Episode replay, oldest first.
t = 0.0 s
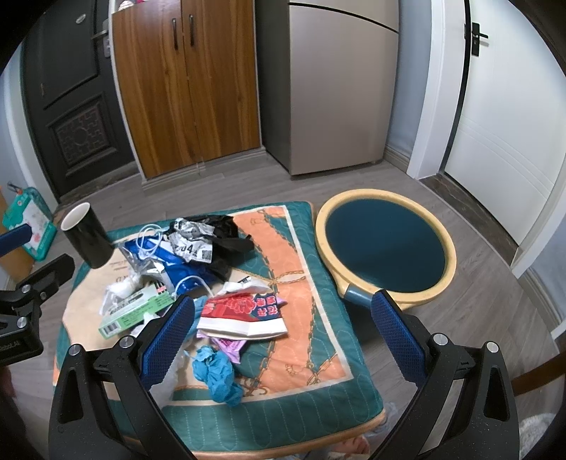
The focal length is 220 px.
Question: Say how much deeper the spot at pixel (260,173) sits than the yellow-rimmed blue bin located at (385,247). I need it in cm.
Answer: 52.7 centimeters

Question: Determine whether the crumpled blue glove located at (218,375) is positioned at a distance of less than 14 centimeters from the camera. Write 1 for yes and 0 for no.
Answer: 0

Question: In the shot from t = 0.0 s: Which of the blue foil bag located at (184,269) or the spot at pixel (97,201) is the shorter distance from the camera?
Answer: the blue foil bag located at (184,269)

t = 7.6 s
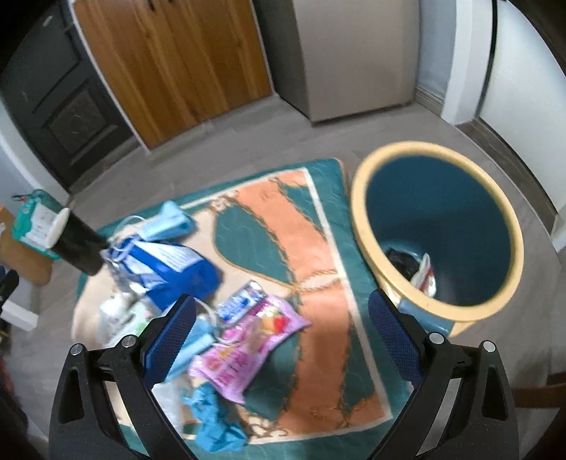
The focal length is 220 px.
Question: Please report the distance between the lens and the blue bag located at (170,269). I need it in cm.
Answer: 20.9 centimeters

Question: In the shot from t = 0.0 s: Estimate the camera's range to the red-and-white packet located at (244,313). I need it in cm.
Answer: 24.2 centimeters

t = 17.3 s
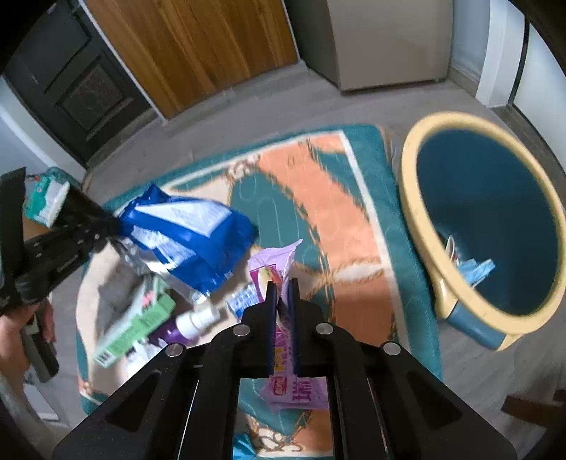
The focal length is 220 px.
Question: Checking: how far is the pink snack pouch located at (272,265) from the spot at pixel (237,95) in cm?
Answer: 87.0 centimeters

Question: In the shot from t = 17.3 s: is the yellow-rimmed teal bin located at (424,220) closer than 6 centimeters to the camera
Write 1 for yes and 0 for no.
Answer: 0

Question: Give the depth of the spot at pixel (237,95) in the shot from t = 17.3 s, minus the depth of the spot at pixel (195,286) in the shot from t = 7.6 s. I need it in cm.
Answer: 53.5 centimeters

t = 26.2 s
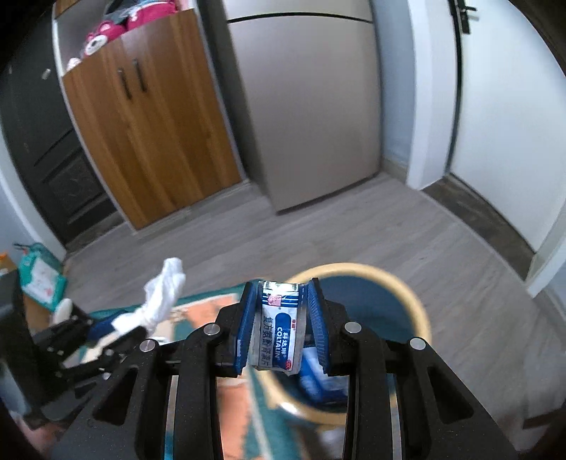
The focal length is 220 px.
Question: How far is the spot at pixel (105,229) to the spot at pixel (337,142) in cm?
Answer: 156.5 centimeters

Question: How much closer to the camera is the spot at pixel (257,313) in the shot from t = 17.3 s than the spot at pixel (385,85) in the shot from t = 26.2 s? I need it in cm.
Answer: 63.6 centimeters

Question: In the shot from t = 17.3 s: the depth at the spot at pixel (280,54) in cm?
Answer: 62.9 centimeters

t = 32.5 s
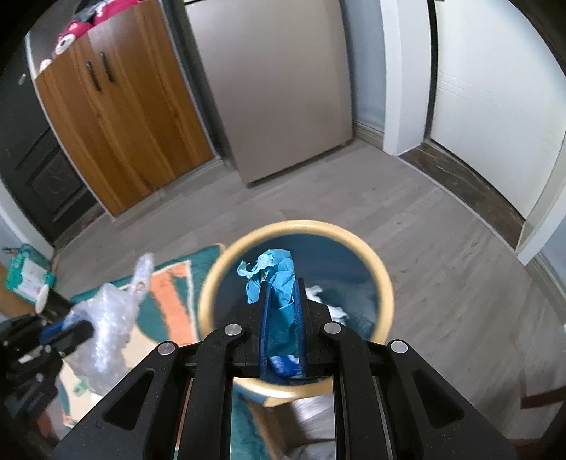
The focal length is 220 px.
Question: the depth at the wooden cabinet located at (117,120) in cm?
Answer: 58.8 centimeters

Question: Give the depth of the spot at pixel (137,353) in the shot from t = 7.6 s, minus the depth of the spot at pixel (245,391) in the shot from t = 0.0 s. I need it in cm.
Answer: -14.2 centimeters

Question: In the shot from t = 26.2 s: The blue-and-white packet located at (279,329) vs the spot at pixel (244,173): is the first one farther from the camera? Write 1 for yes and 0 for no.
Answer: 0

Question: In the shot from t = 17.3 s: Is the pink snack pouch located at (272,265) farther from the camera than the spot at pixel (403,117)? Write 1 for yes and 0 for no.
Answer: 0

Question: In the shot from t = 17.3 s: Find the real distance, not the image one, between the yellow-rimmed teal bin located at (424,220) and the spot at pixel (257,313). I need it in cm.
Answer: 13.8 centimeters

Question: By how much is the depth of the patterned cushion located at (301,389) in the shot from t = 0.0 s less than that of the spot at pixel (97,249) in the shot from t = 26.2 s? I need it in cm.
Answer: 81.5 centimeters

